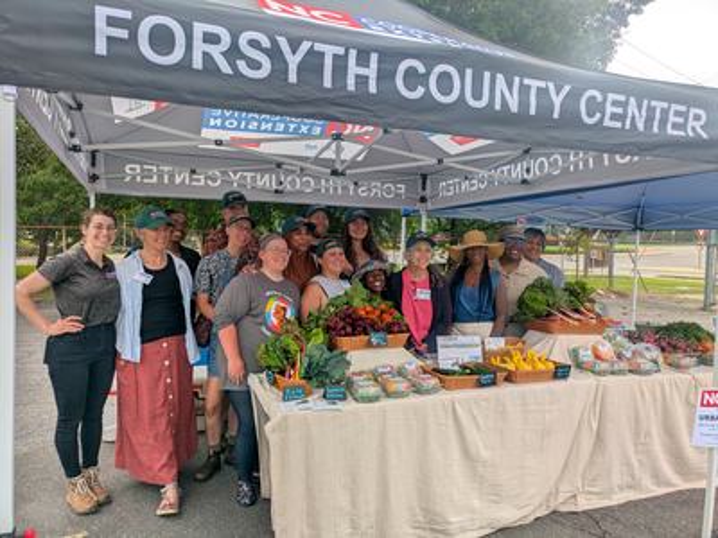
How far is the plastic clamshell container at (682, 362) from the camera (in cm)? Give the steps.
Opposite edges: (663, 360), (697, 362)
True span ≈ 21.6 cm
Span in the image = √((697 - 663)² + (362 - 360)²) = 34 px
Focal length ≈ 520 px
Depth = focal length × true span / span in the image = 520 × 21.6 / 34 = 330.4 cm
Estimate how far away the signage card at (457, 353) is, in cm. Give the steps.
Opposite edges: (436, 352), (483, 352)
True span ≈ 25.9 cm
Span in the image = 483 - 436 = 47 px
Depth = focal length × true span / span in the image = 520 × 25.9 / 47 = 286.6 cm
